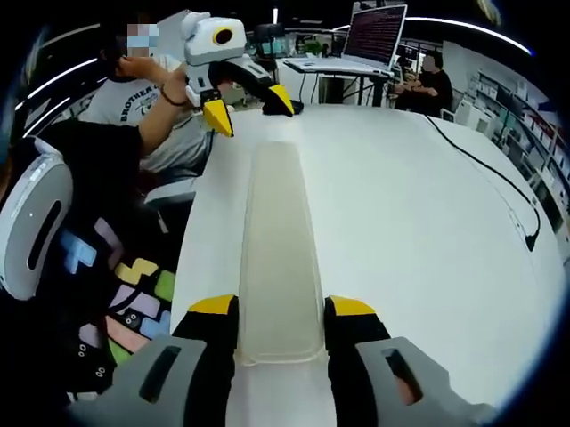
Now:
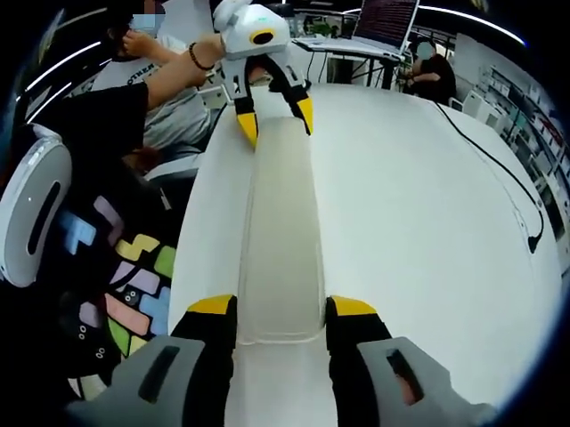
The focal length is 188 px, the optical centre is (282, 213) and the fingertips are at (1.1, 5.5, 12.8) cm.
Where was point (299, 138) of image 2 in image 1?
[292, 156]
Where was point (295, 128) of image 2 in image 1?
[288, 147]
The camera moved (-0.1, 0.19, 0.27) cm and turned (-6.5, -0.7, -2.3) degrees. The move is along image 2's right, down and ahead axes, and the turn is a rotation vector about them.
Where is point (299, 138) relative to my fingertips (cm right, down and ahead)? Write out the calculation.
In image 1: (292, 156)
Lens distortion: small
Corrected for the turn = (292, 156) rotated by (6.5, 0.7, 2.3) degrees = (298, 132)
Shift in y = 132 - 138 = -6 px, too small to triangulate
Estimated depth ≈ 18.6 cm
Right of the camera ≈ 1.8 cm
Down from the camera ≈ -7.9 cm
Offset = (right, down, depth) - fingertips = (1.8, -7.9, 18.6) - (1.1, 5.5, 12.8) = (0.7, -13.4, 5.8) cm
Would the fingertips close on that exact spot? no
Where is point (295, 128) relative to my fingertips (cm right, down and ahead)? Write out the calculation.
In image 1: (288, 147)
Lens distortion: small
Corrected for the turn = (288, 147) rotated by (6.5, 0.7, 2.3) degrees = (294, 122)
Shift in y = 122 - 128 = -6 px, too small to triangulate
Estimated depth ≈ 19.8 cm
Right of the camera ≈ 1.4 cm
Down from the camera ≈ -9.7 cm
Offset = (right, down, depth) - fingertips = (1.4, -9.7, 19.8) - (1.1, 5.5, 12.8) = (0.3, -15.2, 7.0) cm
Would the fingertips close on that exact spot? no
